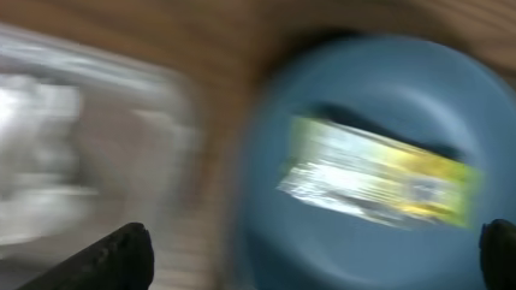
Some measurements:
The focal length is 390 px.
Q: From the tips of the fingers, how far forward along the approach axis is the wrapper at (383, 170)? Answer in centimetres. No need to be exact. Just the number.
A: 14
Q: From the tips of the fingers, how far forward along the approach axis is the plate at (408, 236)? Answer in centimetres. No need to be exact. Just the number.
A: 14
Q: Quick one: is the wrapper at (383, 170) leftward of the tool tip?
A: No.
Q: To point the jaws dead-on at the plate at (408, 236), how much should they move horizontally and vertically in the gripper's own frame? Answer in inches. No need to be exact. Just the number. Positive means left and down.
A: -3, 5
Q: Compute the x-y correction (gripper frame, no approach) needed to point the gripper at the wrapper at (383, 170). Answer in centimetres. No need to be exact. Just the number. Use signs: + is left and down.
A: -5, 8
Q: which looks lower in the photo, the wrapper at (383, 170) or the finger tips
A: The finger tips.
